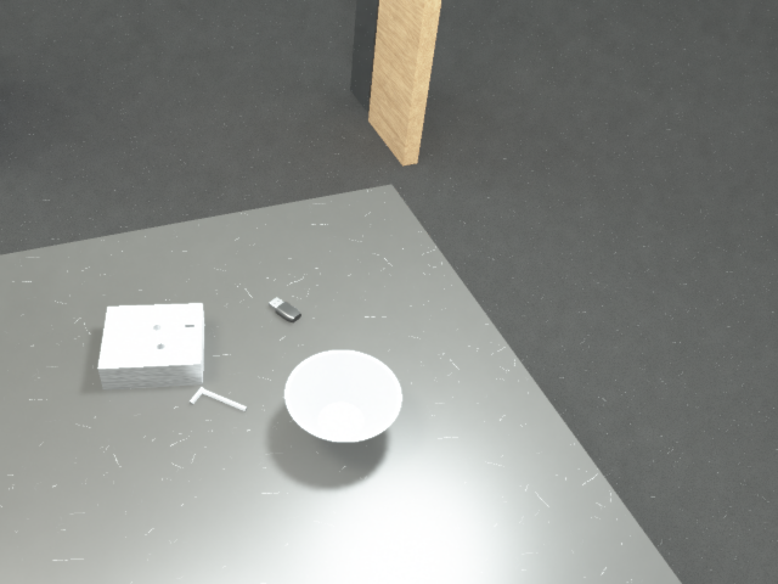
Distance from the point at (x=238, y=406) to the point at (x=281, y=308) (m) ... 0.130m
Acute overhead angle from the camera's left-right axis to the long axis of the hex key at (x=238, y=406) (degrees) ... 23 degrees
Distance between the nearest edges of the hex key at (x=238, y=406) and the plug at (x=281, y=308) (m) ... 0.116m
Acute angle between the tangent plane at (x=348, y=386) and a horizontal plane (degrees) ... 55 degrees
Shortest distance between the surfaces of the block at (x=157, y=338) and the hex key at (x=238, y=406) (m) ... 0.005m
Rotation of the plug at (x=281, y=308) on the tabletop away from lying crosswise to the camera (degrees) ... 39 degrees
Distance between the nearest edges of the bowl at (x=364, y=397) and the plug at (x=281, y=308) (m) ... 0.095m
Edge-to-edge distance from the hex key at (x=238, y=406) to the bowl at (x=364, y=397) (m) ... 0.055m
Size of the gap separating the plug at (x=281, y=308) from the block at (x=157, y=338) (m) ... 0.070m
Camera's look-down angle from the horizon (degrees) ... 43 degrees
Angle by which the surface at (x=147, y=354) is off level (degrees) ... 0 degrees
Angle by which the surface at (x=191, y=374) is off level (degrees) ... 90 degrees
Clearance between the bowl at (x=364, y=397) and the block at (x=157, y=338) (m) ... 0.089m
